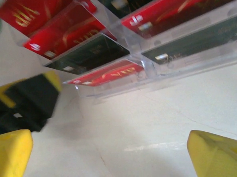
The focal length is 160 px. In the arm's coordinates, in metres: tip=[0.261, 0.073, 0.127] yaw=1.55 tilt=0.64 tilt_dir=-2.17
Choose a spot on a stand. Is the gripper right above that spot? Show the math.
Stand: pixel (180, 71)
Where the gripper would land: (159, 98)
Error right in the picture ~ 0.021 m
Error up in the picture ~ 0.033 m
Picture right, in the arm's axes = (cos(yaw), sin(yaw)) = (cos(1.55), sin(1.55)) = (0.021, 1.000)
Picture up, in the arm's axes = (-sin(yaw), cos(yaw)) = (-1.000, 0.021)
Move = error right * picture right + error up * picture up = 0.021 * (0.021, 1.000) + 0.033 * (-1.000, 0.021) = (-0.033, 0.022) m
Target = tip + move = (0.261, 0.073) + (-0.033, 0.022) = (0.228, 0.095) m
Distance to move = sqrt((-0.033)**2 + 0.022**2) = 0.040 m
Lined up (within 0.02 m)? 0.040 >= 0.02, so no
